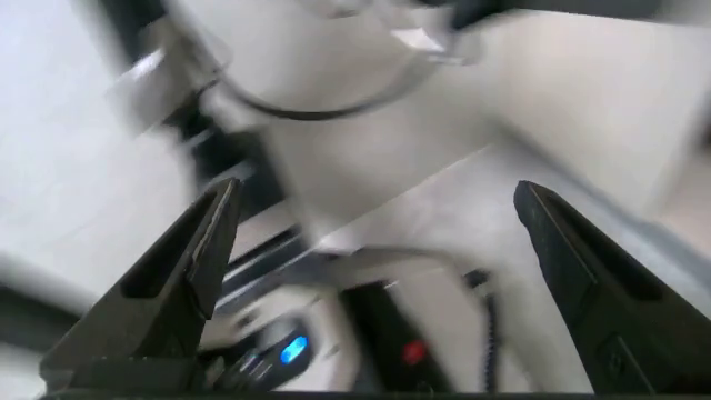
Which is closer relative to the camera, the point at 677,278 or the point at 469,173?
the point at 677,278

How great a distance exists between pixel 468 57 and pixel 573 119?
10.20 inches

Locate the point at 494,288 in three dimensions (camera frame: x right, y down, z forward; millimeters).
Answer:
(303, 191, 775)

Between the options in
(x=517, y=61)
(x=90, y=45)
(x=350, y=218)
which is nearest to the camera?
(x=90, y=45)

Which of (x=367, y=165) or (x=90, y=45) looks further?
(x=367, y=165)

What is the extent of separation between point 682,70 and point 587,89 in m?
0.17

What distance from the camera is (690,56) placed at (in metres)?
0.44

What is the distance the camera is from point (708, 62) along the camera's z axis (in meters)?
0.43

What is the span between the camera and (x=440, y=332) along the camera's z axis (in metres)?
0.75

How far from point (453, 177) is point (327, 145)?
0.37 metres

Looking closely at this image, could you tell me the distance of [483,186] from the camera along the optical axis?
0.94m

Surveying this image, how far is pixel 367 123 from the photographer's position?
0.83 m

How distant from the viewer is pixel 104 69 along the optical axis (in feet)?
1.97

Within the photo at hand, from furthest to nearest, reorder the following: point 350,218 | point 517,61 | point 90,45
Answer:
1. point 350,218
2. point 517,61
3. point 90,45

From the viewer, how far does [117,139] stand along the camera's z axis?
2.238 ft

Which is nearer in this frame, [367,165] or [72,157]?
[72,157]

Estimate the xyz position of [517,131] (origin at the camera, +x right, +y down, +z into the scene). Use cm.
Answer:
(42.9, -17.6, 94.8)

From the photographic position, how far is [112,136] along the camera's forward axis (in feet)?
2.21

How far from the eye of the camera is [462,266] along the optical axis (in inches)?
32.64

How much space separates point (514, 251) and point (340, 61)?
553 mm

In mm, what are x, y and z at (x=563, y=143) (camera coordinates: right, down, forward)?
(447, -117, 767)

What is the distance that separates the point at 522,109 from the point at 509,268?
0.37 meters

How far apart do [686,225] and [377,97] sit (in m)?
0.60
